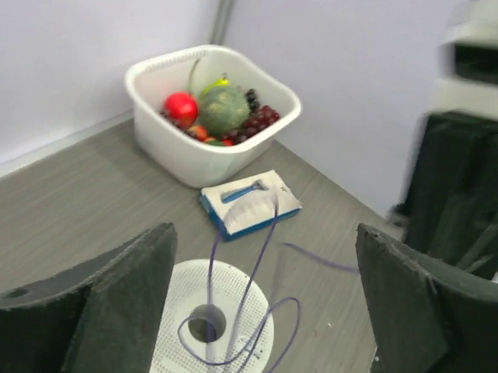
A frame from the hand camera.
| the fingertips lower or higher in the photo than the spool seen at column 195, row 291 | higher |
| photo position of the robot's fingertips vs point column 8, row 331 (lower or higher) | higher |
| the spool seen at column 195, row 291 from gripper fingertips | 38.9 centimeters |
